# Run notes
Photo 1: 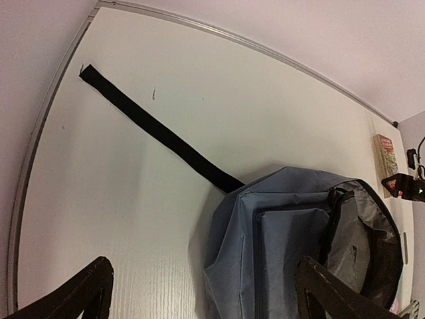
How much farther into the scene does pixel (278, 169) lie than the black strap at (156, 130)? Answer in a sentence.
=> Pixel (278, 169) sits 2.5 inches further back.
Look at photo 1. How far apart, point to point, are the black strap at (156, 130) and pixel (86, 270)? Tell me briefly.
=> Approximately 10.5 inches.
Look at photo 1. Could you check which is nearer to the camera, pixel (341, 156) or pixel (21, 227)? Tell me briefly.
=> pixel (21, 227)
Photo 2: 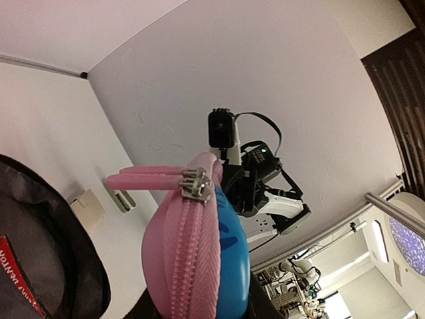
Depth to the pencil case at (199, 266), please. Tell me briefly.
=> 2.4 inches from the camera.
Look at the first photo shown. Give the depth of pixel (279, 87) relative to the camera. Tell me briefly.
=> Approximately 18.0 inches.
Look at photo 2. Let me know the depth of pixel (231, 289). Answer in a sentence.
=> Its depth is about 2.4 inches.
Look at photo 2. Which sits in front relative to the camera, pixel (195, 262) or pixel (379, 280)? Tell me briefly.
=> Going with pixel (195, 262).
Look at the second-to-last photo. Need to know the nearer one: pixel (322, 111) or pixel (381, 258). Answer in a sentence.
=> Pixel (381, 258) is in front.
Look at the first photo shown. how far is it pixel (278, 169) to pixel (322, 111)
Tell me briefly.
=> roughly 9.0 inches
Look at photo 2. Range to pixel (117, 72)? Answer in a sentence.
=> The camera is 31.6 inches from pixel (117, 72).
